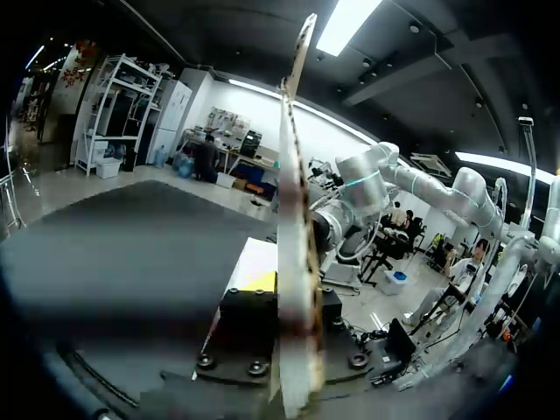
Estimate the distance between the camera and the surface at column 379, row 299.
1.83 m
depth of the surface at column 143, row 256
0.27 m
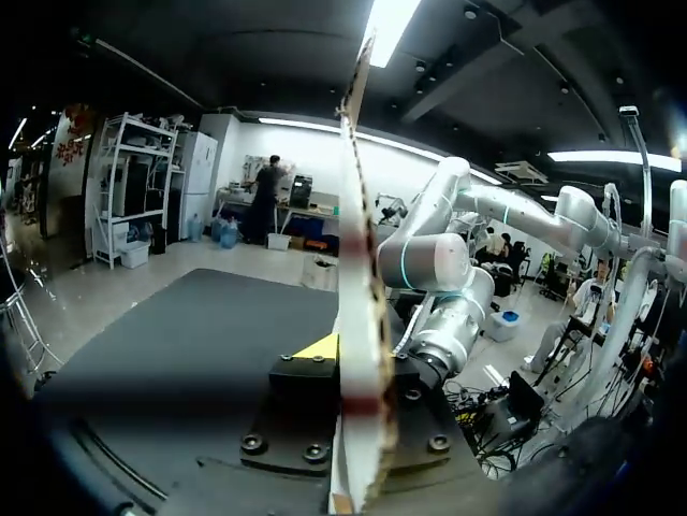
Estimate the distance between the camera and the surface at column 208, row 188.
3.77 m
depth of the surface at column 204, row 95
3.20 m
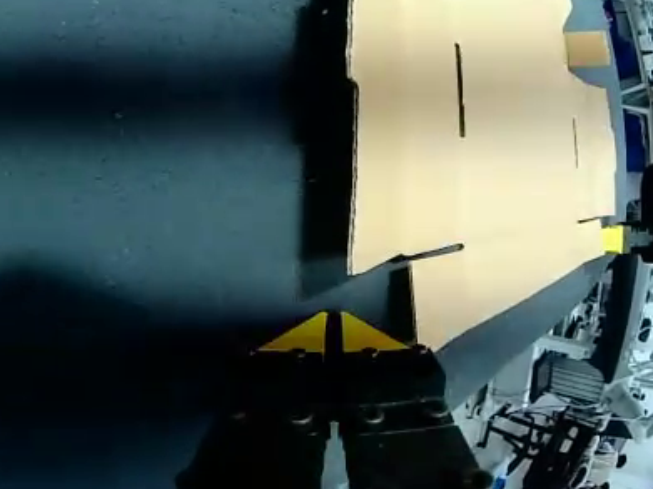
Estimate the distance between the camera and the surface at column 448, row 202.
0.14 m
depth of the surface at column 408, row 204
0.12 m
